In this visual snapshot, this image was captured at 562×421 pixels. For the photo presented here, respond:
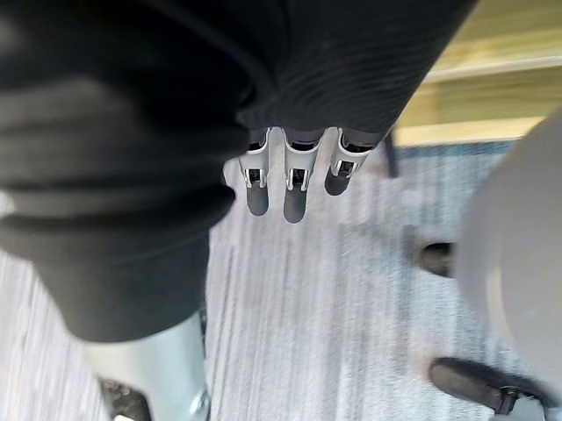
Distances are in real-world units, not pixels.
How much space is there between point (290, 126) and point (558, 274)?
170mm

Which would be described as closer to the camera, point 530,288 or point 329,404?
point 530,288

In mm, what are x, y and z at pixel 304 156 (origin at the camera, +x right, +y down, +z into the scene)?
(15, -34, 136)

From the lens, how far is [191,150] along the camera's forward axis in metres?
0.052

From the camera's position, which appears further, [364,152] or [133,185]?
[364,152]

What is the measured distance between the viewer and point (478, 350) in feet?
1.578

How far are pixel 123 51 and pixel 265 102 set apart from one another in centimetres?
3.4

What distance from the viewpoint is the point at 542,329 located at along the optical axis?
0.491 feet

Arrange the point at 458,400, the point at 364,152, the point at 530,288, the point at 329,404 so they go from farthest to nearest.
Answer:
the point at 329,404 > the point at 458,400 > the point at 530,288 > the point at 364,152

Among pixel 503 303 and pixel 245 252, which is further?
pixel 245 252

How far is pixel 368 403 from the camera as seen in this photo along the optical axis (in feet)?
1.775

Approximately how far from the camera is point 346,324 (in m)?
0.575

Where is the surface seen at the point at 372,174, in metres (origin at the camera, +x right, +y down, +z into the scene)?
(0.220, -0.107, 0.591)

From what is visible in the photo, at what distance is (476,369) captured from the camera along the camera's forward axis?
479 mm

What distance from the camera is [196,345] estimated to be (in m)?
0.067

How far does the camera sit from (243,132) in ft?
0.201

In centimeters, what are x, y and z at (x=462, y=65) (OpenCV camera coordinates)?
(19.9, -16.6, 27.7)

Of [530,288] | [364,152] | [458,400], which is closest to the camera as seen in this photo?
[364,152]

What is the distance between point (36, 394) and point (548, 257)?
1.537m

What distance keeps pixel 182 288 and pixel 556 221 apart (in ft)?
0.637

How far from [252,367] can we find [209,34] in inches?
28.23

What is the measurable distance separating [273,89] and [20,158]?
0.051m

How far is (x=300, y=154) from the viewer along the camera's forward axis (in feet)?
0.441
